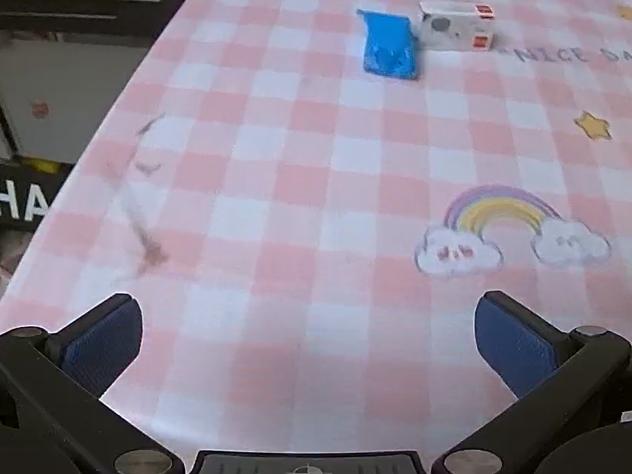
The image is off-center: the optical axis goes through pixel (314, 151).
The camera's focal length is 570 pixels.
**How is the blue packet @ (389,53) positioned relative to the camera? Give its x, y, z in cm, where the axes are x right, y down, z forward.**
(4.9, -7.0, 34.8)

